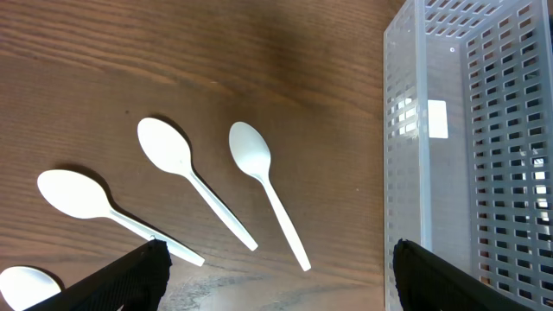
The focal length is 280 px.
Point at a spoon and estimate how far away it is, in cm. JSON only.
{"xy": [248, 145], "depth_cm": 29.4}
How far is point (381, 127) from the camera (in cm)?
32.2
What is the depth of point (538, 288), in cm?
24.8
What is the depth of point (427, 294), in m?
0.076
